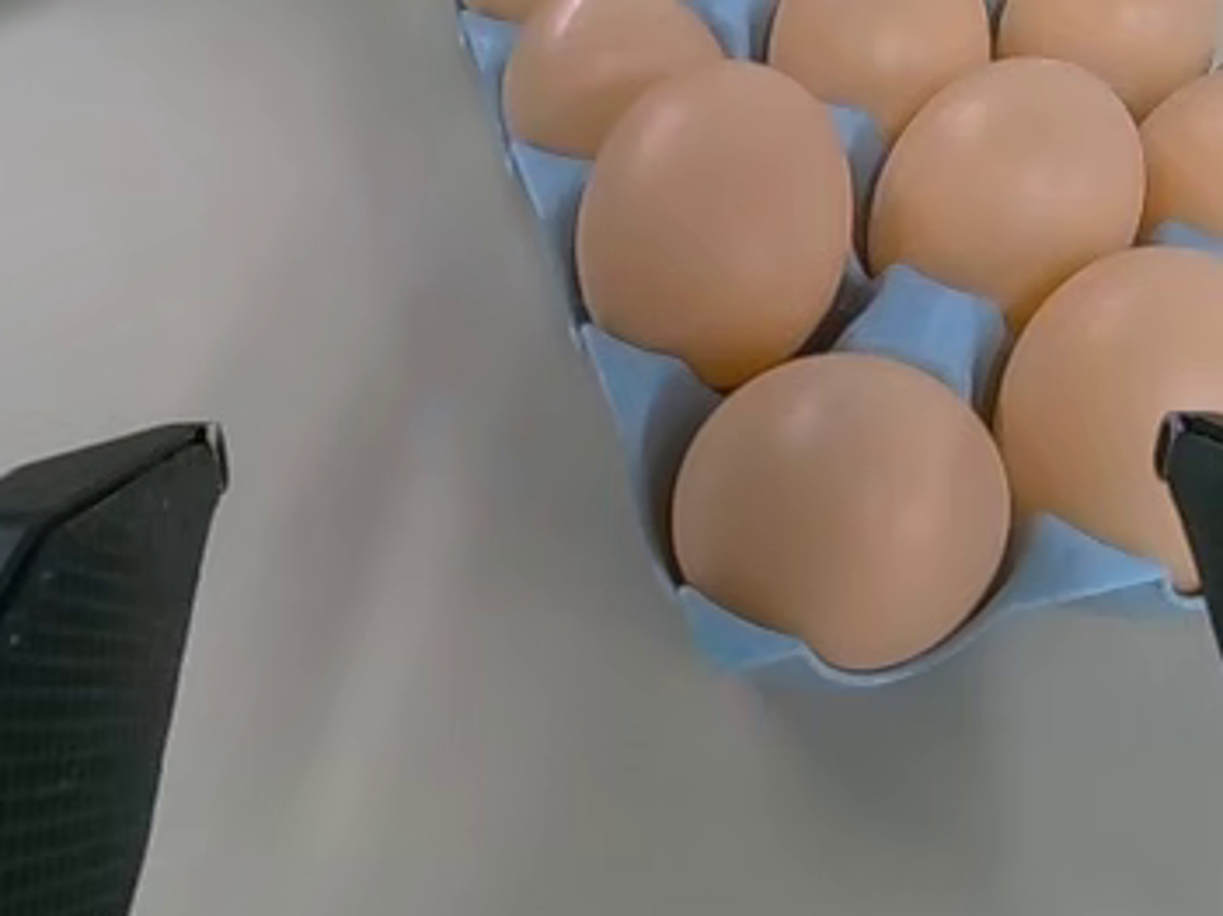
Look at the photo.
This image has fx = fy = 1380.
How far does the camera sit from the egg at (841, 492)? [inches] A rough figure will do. 7 in
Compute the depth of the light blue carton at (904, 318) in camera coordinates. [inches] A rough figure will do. 8 in
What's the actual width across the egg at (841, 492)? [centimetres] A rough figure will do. 4 cm
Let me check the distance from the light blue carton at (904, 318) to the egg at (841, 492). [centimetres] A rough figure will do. 4 cm
